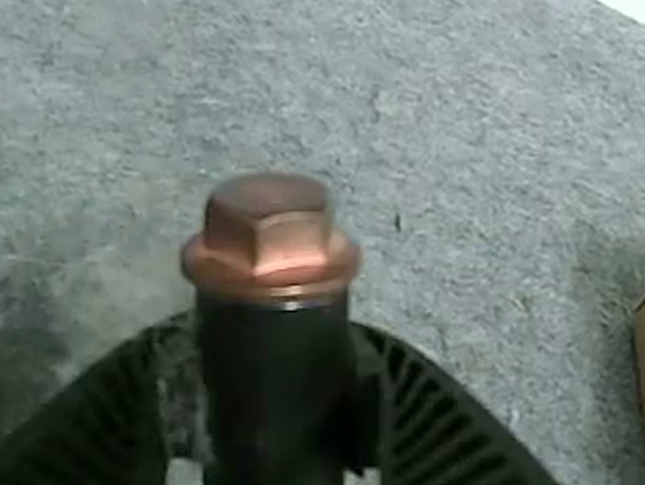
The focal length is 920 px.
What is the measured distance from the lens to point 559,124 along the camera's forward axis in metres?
0.36

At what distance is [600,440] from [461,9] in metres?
0.20

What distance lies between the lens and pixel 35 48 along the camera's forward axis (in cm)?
29.2

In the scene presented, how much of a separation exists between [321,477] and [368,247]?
0.17m

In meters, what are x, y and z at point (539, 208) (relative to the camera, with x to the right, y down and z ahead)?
(0.074, -0.012, 0.317)

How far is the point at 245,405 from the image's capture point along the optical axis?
4.36 inches

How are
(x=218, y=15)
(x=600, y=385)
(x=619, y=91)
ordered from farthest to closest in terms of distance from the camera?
(x=619, y=91), (x=218, y=15), (x=600, y=385)

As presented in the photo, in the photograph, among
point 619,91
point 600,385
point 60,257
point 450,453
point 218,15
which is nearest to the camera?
point 450,453

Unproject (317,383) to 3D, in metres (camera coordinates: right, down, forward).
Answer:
(-0.001, 0.017, 0.111)

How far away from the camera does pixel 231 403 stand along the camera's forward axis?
0.11 metres

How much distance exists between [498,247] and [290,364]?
0.20 meters

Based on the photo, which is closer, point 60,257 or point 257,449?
point 257,449

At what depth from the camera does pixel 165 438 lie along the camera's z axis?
108 mm

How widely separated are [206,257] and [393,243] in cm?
17.6

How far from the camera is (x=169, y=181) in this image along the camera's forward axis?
0.27 metres

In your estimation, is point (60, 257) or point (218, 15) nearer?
point (60, 257)

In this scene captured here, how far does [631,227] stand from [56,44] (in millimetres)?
206

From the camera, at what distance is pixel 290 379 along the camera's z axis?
110 mm

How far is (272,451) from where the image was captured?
0.369ft

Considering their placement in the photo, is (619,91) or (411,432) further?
(619,91)

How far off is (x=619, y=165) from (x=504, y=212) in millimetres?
68

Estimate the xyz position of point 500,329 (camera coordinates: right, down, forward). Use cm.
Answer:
(5.2, 2.5, 27.3)

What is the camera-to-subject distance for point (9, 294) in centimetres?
23.0
